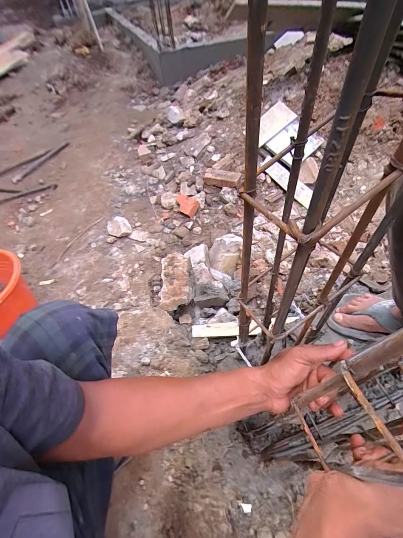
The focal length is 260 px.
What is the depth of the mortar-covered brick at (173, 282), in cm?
91.5
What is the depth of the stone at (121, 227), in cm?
113.0
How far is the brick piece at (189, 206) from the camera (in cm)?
117.7
